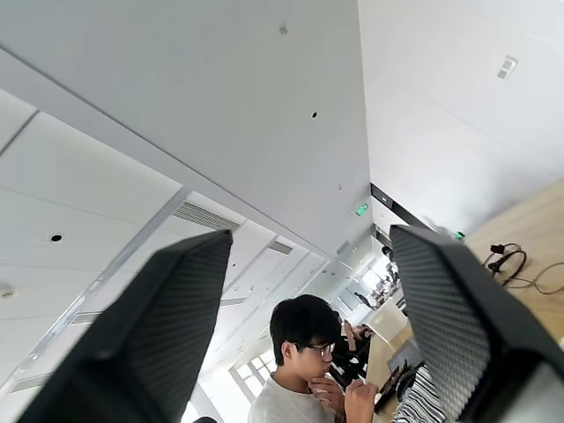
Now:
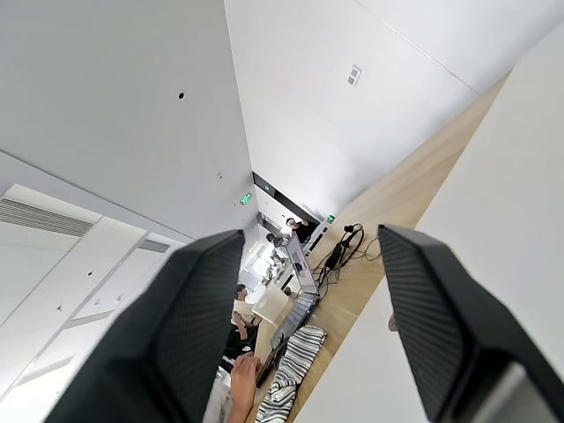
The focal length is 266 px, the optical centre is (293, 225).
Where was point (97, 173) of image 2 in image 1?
[244, 182]
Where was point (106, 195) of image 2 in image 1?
[249, 201]
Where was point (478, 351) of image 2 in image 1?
on the gripper
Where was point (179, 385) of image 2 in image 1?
on the gripper
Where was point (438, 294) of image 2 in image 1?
on the gripper
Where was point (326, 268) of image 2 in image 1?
hidden
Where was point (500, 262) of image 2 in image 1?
out of view
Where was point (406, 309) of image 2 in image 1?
on the gripper
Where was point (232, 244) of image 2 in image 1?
on the gripper
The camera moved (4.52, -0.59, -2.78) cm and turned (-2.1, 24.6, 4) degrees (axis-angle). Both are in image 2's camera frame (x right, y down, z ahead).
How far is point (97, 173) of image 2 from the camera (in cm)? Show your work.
In image 1: (244, 182)
Lens distortion: small
Corrected for the turn = (244, 182) rotated by (2.1, -24.6, -4) degrees = (101, 171)
Parallax in x = 101 − 97 = 4 px, too small to triangulate
Estimated depth ≈ 156.6 cm
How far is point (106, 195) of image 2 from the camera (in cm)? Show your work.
In image 1: (249, 201)
Lens distortion: small
Corrected for the turn = (249, 201) rotated by (2.1, -24.6, -4) degrees = (111, 194)
Parallax in x = 111 − 106 = 5 px, too small to triangulate
Estimated depth ≈ 170.5 cm
